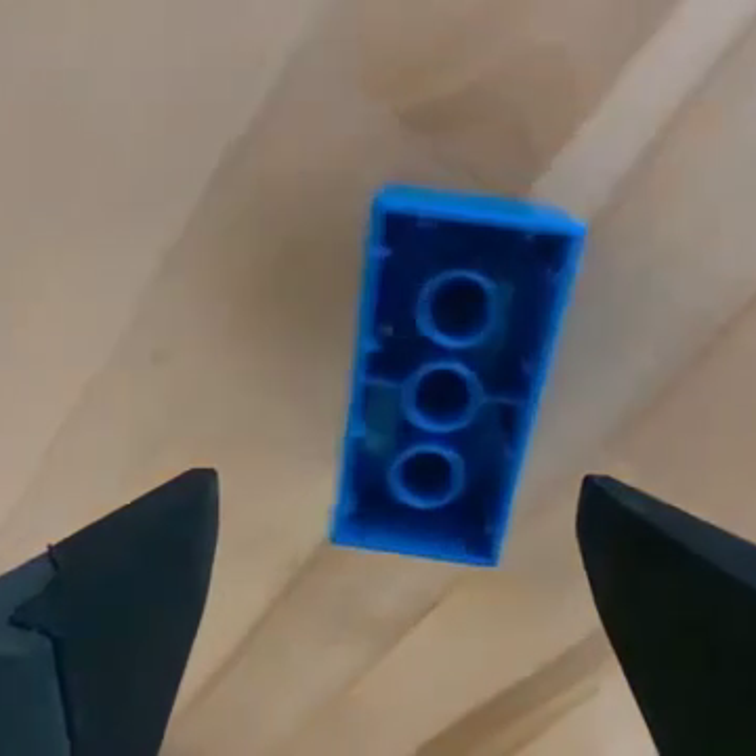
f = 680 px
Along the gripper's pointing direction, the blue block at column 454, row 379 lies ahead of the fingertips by 16mm.
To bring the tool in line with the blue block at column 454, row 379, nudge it right.
